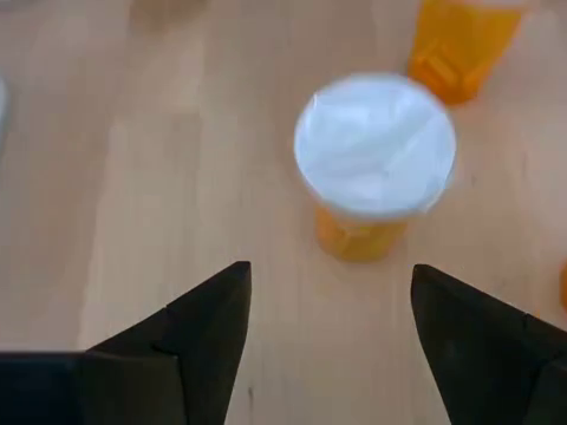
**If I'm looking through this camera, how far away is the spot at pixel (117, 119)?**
About 203 mm

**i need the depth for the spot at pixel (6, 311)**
About 171 mm

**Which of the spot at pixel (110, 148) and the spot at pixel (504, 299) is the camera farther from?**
The spot at pixel (110, 148)

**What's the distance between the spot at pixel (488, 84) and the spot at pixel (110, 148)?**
About 194 mm

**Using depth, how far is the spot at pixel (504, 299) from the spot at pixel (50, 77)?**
About 257 mm

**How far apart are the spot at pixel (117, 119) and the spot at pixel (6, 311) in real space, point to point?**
About 104 mm

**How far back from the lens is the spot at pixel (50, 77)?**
About 220 mm

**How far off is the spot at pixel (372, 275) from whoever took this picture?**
About 159 mm

